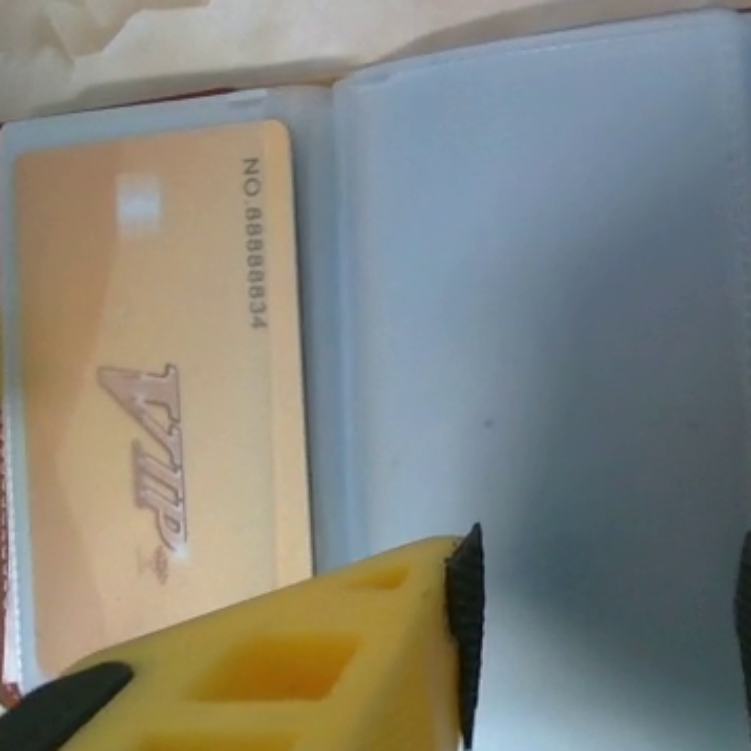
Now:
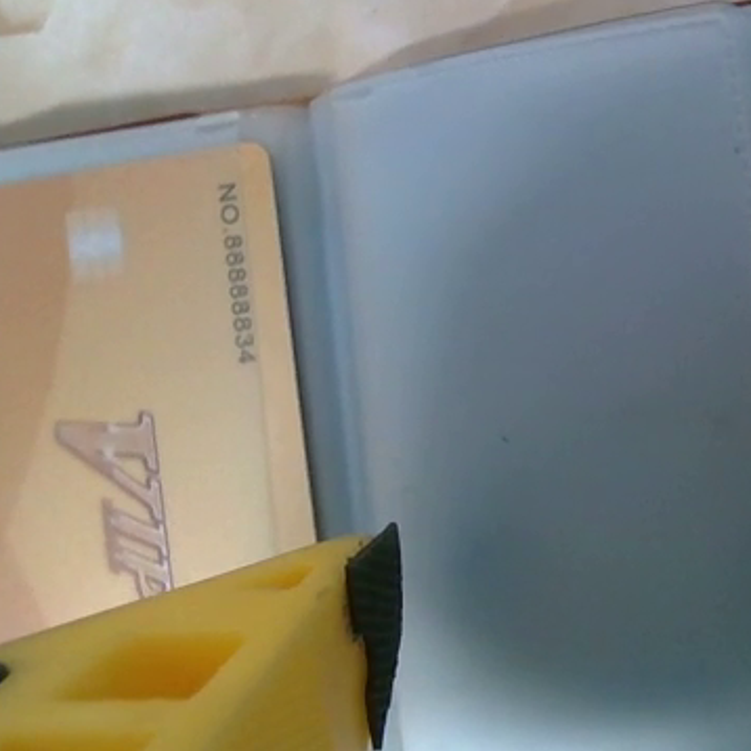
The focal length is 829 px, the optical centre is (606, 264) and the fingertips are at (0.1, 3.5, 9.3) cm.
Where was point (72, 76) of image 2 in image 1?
[234, 53]
